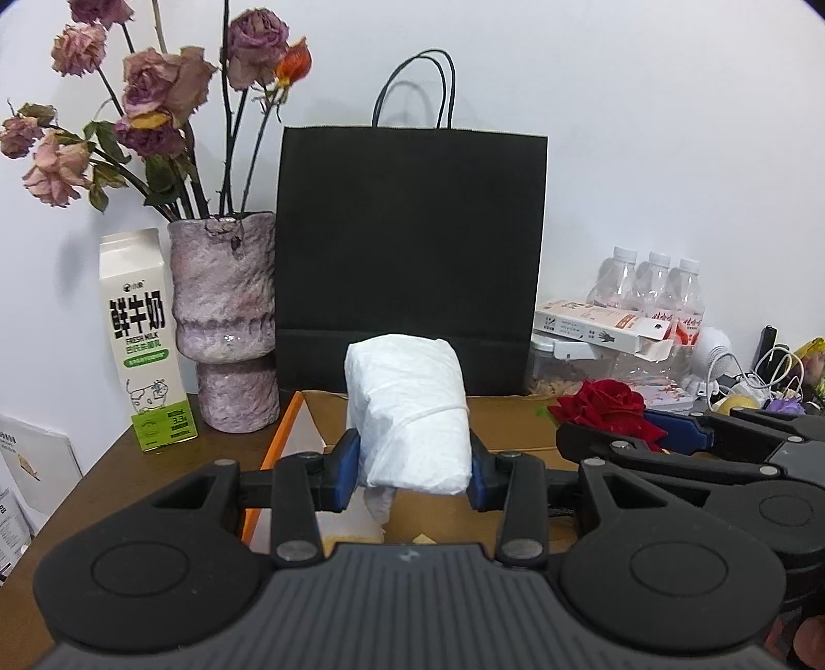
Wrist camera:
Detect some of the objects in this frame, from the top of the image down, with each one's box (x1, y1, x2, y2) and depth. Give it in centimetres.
- dried pink rose: [227, 9, 289, 91]; 20.6 cm
- dried pink rose: [123, 46, 217, 127]; 20.5 cm
- dried pink rose: [114, 118, 186, 158]; 23.0 cm
- black paper bag: [275, 127, 547, 395]; 34.2 cm
- stone flower vase: [169, 212, 280, 433]; 33.1 cm
- milk carton: [100, 228, 197, 451]; 30.8 cm
- clear plastic bottle: [587, 246, 642, 311]; 45.2 cm
- clear plastic bottle: [637, 252, 671, 315]; 45.1 cm
- clear plastic bottle: [678, 259, 705, 346]; 43.9 cm
- white flat box: [534, 300, 673, 362]; 33.7 cm
- clear plastic container: [525, 332, 619, 396]; 39.4 cm
- red rose: [548, 379, 667, 451]; 16.4 cm
- open cardboard box: [243, 391, 577, 557]; 37.6 cm

